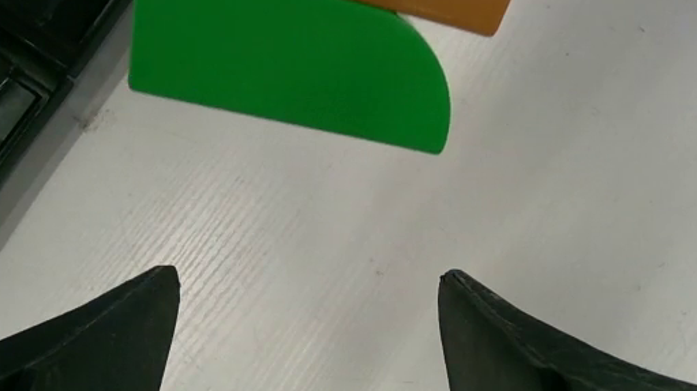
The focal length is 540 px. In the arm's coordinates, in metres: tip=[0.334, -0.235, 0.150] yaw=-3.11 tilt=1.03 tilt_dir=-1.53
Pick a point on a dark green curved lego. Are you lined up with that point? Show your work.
Dark green curved lego: pixel (229, 40)
Spot straight below the gripper: (317, 289)
Gap right in the image ≈ -0.005 m
Gap up in the image ≈ 0.028 m
Image right, in the arm's axes = (cos(yaw), sin(yaw)) = (cos(-3.11), sin(-3.11)) = (-1.000, -0.032)
Image up, in the arm's axes = (-sin(yaw), cos(yaw)) = (0.032, -1.000)
Move = gap right · image right + gap up · image up = -0.005 · (-1.000, -0.032) + 0.028 · (0.032, -1.000) = (0.006, -0.028) m
New position = tip + move = (0.334, -0.235) + (0.006, -0.028) = (0.340, -0.263) m
Length of the move = √(0.006² + (-0.028)²) = 0.029 m
Lined up (within 0.02 m)? 0.029 ≥ 0.02, so no
